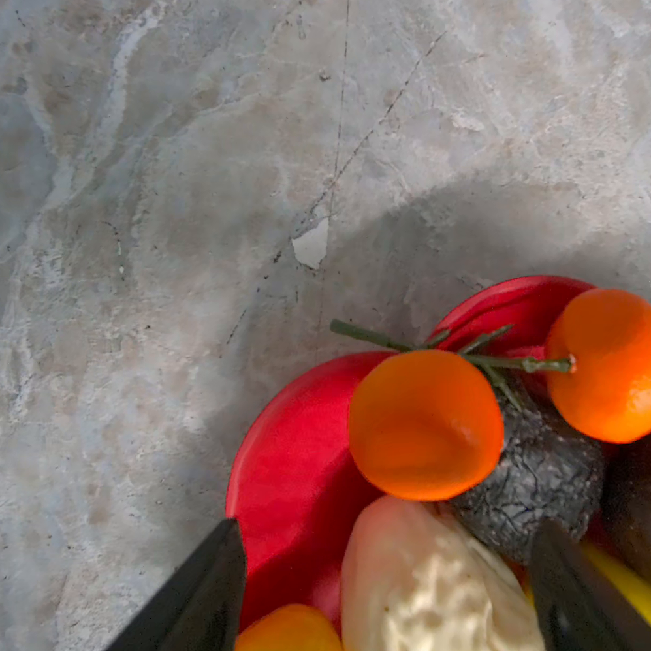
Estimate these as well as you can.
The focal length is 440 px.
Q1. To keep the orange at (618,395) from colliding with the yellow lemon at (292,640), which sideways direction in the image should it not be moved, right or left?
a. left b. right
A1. a. left

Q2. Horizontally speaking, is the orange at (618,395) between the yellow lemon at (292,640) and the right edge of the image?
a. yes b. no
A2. a. yes

